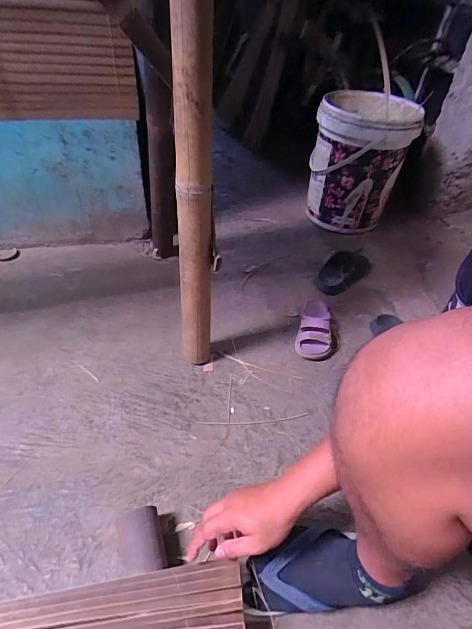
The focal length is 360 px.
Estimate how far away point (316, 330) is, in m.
0.885
